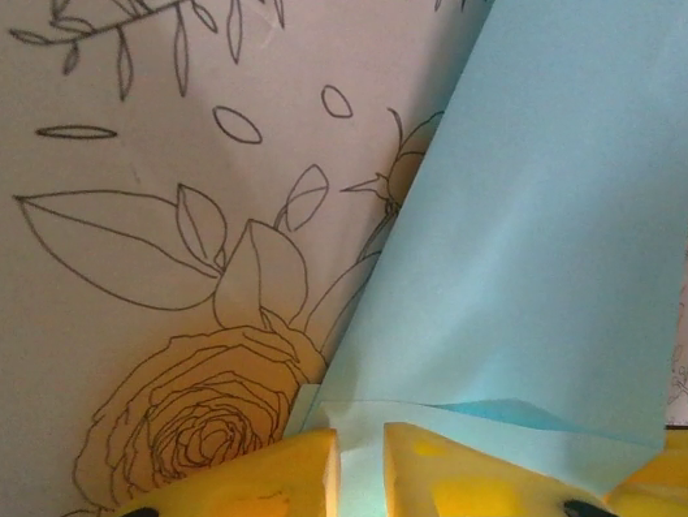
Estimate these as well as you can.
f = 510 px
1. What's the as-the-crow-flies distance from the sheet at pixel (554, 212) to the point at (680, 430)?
approx 8.8 centimetres
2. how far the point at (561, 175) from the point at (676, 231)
Roughly 6.9 centimetres.
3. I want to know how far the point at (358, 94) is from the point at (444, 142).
roughly 2.0 centimetres
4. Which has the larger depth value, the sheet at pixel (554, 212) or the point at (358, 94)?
Farther: the sheet at pixel (554, 212)
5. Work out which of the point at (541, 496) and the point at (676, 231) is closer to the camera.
Pretty sure it's the point at (541, 496).
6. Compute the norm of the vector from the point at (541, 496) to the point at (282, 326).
Straight line: 4.3 centimetres.
